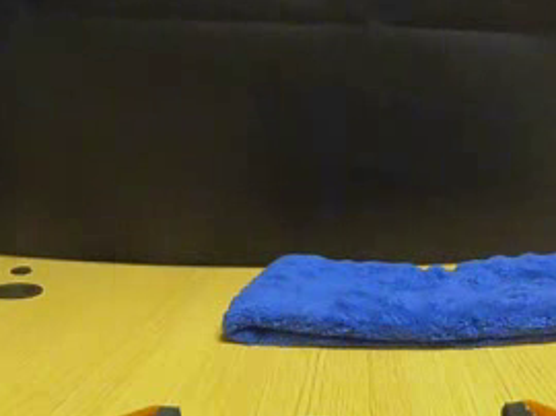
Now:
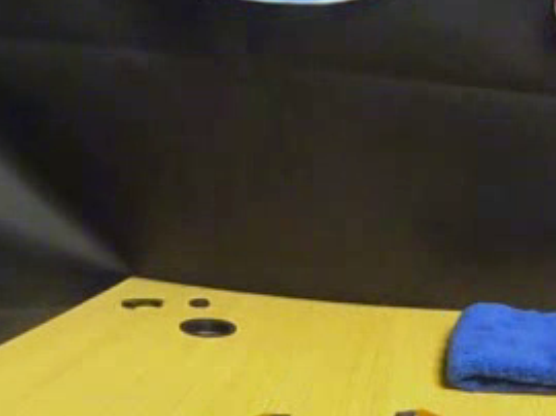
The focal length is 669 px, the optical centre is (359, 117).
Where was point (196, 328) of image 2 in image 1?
[3, 292]
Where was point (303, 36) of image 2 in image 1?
out of view
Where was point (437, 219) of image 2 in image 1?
[236, 167]
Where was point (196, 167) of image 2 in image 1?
out of view
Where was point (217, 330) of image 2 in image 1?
[22, 293]
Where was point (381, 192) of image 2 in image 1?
[175, 142]
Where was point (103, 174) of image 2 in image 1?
out of view
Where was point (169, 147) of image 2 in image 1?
out of view
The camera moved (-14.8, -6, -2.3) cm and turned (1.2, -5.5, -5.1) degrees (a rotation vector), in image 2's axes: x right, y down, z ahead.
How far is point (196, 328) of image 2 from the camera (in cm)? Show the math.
Same point in image 1: (3, 292)
Lens distortion: too large to triangulate
Depth by eye: about 62.1 cm
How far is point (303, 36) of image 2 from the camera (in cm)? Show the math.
Same point in image 1: out of view, so can't triangulate
Depth by eye: about 64.9 cm
